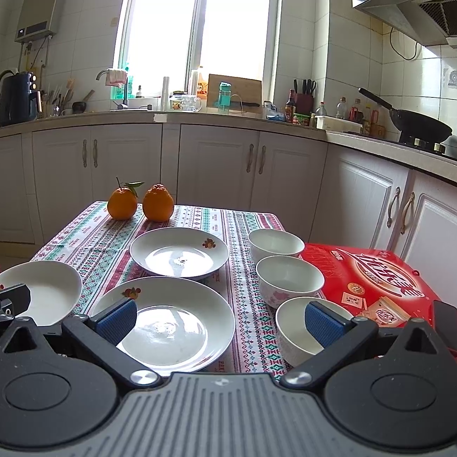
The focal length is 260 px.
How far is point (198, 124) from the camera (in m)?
1.15
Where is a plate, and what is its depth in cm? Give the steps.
Pixel: (169, 251)
Edge pixels: (130, 246), (227, 258)
Span in the image = sqrt((227 - 130)^2 + (258 - 246)^2) = 98 px
True span: about 18.1 cm
Distance = focal length * true span / span in the image = 260 * 18.1 / 98 = 48.0 cm
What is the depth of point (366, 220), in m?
0.91
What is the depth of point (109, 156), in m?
1.17
